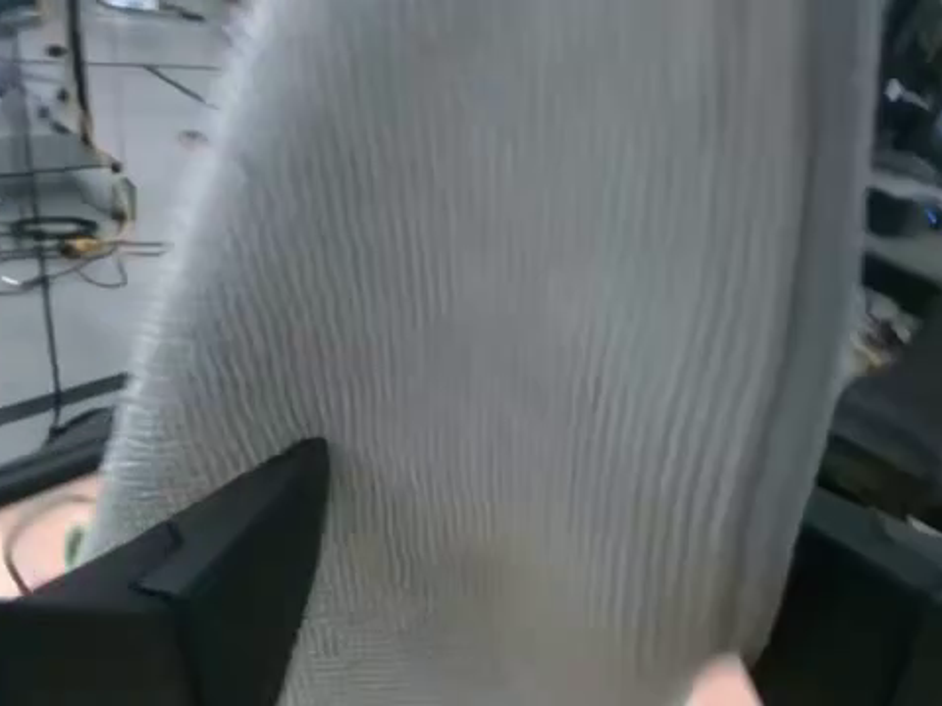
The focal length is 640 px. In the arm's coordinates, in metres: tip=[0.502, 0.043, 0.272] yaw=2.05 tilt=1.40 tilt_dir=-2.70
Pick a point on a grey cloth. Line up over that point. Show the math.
Grey cloth: at (540, 295)
Spot straight below the gripper: (505, 469)
Error right in the picture: about -0.006 m, ignoring height (the point only appears right of the landing spot because of the viewpoint)
Error up in the picture: about -0.005 m, ignoring height (the point only appears above the landing spot because of the viewpoint)
Picture right, in the arm's axes = (cos(yaw), sin(yaw)) = (cos(2.05), sin(2.05)) = (-0.461, 0.887)
Picture up, in the arm's axes = (-sin(yaw), cos(yaw)) = (-0.887, -0.461)
Move = error right * picture right + error up * picture up = -0.006 * (-0.461, 0.887) + (-0.005) * (-0.887, -0.461) = (0.007, -0.003) m
Goal = tip + move = (0.502, 0.043) + (0.007, -0.003) = (0.509, 0.040) m
Distance to move = sqrt(0.007^2 + (-0.003)^2) = 0.008 m
Lined up to begin with (within 0.02 m)? 0.008 < 0.02, so yes
